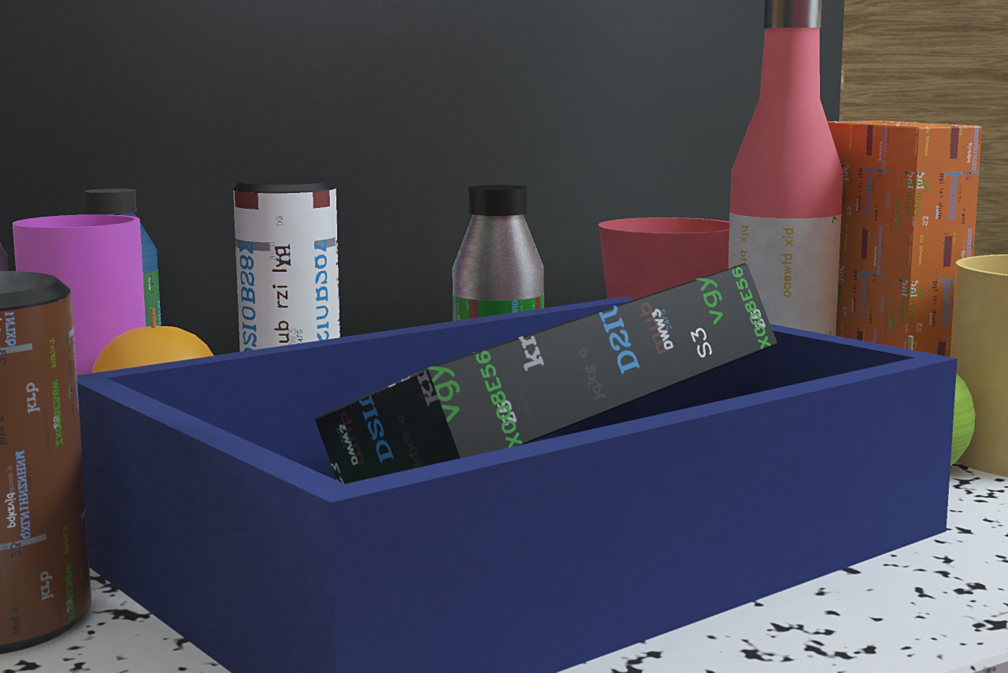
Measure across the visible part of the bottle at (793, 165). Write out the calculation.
True size ~ 5.7 cm
Edges: (734, 163), (841, 168)
Size in the image = sqrt((841 - 734)**2 + (168 - 163)**2) = 107 px
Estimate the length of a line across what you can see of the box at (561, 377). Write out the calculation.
True size ~ 19.3 cm
Edges: (327, 455), (765, 310)
Size in the image = sqrt((765 - 327)**2 + (455 - 310)**2) = 461 px
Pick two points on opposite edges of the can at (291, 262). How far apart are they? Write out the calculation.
True size ~ 6.4 cm
Edges: (236, 265), (337, 261)
Size in the image = sqrt((337 - 236)**2 + (265 - 261)**2) = 101 px
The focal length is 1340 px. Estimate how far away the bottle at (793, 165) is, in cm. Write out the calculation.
Distance from the camera = focal length * true size / size in the image = 1340 * 5.7 / 107 = 71.4 cm
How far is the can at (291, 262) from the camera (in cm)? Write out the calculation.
Distance from the camera = focal length * true size / size in the image = 1340 * 6.4 / 101 = 84.9 cm
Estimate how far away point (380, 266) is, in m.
1.046
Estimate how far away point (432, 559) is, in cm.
39.6
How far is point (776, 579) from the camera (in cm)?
50.0
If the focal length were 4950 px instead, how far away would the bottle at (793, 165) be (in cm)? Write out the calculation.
Distance from the camera = focal length * true size / size in the image = 4950 * 5.7 / 107 = 263.7 cm
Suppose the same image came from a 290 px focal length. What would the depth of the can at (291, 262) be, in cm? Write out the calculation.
Distance from the camera = focal length * true size / size in the image = 290 * 6.4 / 101 = 18.4 cm
